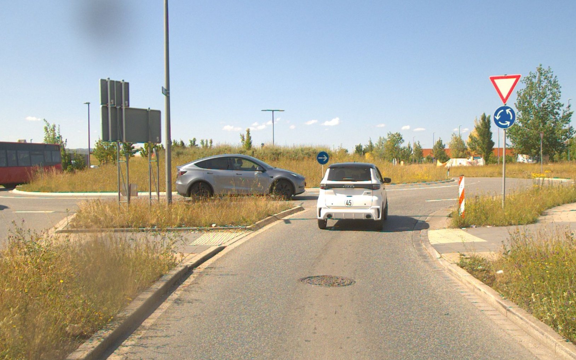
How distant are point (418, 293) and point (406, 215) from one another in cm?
873

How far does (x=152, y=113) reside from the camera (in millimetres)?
16069

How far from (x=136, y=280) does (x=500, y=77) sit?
1198 centimetres

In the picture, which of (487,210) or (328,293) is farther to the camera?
(487,210)

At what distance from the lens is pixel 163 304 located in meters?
6.34

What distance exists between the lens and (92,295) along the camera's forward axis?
18.3 feet

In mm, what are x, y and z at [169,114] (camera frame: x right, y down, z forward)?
(-2970, -1569, 14446)

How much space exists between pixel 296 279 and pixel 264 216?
667 cm

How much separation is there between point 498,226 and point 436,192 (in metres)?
10.2

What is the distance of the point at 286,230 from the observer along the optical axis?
42.6 feet

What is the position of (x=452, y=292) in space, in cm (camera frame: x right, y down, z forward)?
(202, 132, 696)

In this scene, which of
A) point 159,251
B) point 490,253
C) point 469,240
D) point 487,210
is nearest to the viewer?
point 159,251

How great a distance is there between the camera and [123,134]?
15234mm

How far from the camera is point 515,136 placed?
60.6 metres

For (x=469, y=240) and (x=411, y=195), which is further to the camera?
(x=411, y=195)

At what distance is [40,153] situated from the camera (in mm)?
40973

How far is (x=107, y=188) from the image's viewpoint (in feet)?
86.1

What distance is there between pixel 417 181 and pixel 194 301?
23.5 metres

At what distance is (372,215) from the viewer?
12.7m

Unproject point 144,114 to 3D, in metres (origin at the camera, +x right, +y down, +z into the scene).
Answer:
(-3.93, -1.70, 15.81)

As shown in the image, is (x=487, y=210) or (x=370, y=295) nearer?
(x=370, y=295)

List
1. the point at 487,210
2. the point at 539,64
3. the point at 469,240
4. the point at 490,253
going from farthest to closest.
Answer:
the point at 539,64 → the point at 487,210 → the point at 469,240 → the point at 490,253

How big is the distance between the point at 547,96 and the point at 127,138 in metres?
55.6
